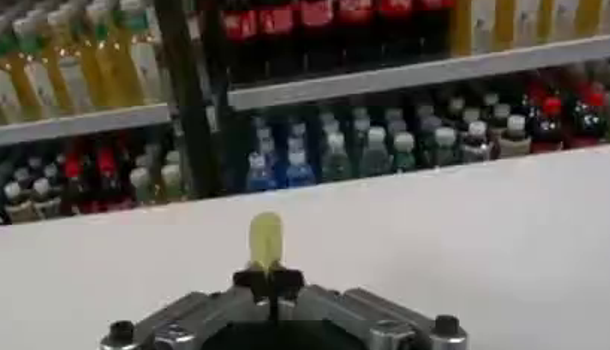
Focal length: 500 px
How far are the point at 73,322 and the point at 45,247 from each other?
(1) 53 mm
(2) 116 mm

2

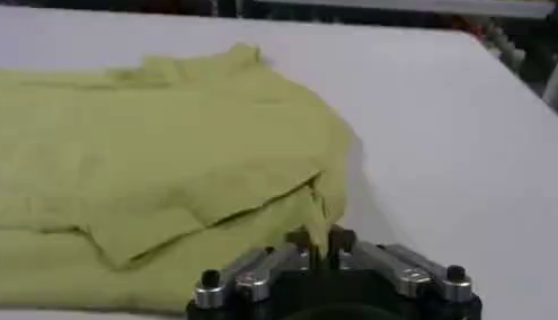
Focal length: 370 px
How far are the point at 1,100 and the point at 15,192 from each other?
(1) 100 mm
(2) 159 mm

2

